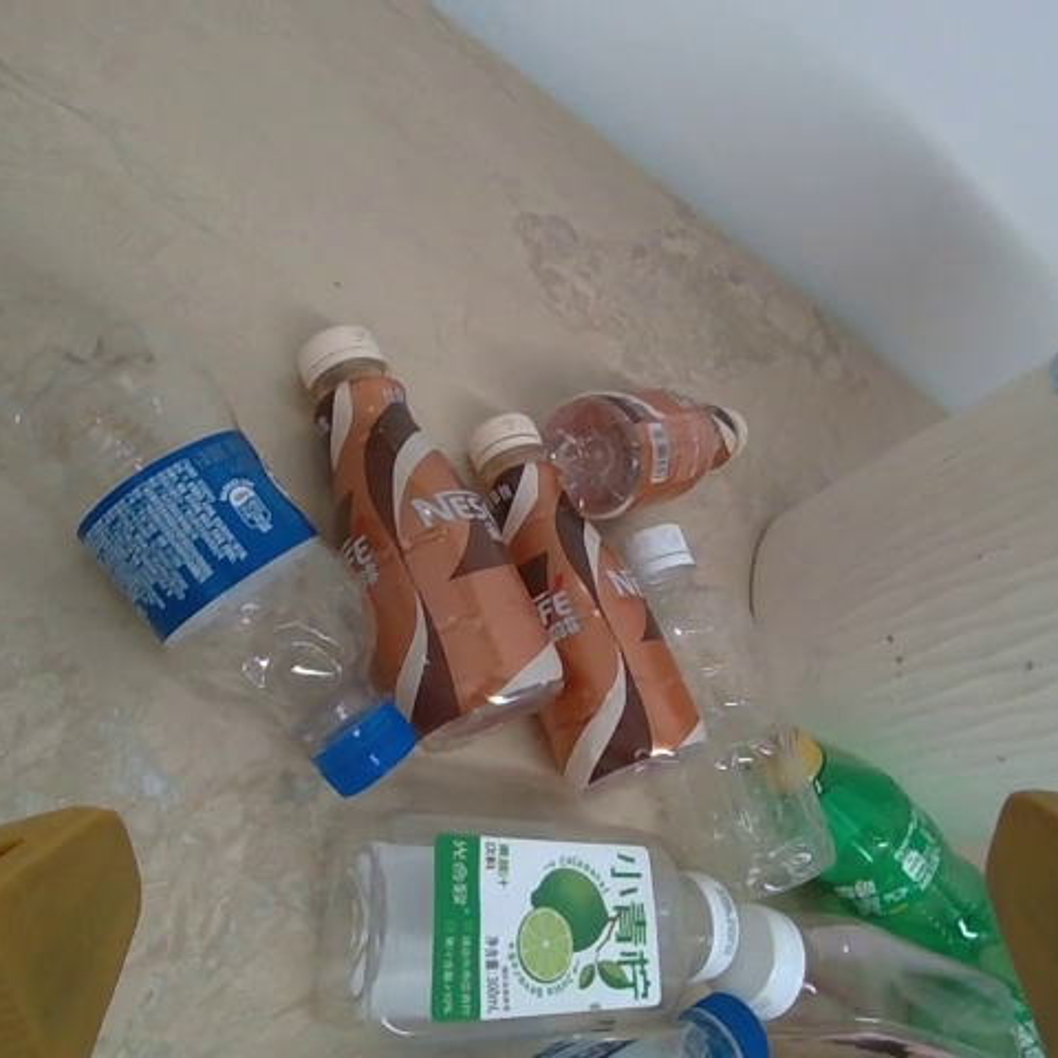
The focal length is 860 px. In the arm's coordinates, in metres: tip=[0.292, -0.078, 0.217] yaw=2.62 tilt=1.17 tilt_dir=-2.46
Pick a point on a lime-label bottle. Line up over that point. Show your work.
Lime-label bottle: at (536, 929)
Where the gripper would land: (58, 973)
Offset right in the picture ≈ 0.129 m
Offset up in the picture ≈ 0.019 m
Picture right, in the arm's axes = (cos(yaw), sin(yaw)) = (cos(2.62), sin(2.62)) = (-0.867, 0.498)
Picture up, in the arm's axes = (-sin(yaw), cos(yaw)) = (-0.498, -0.867)
Move = offset right × picture right + offset up × picture up = 0.129 × (-0.867, 0.498) + 0.019 × (-0.498, -0.867) = (-0.121, 0.048) m
New position = tip + move = (0.292, -0.078) + (-0.121, 0.048) = (0.171, -0.030) m
Length of the move = √((-0.121)² + 0.048²) = 0.130 m
Lined up to begin with (within 0.02 m)? 0.130 ≥ 0.02, so no
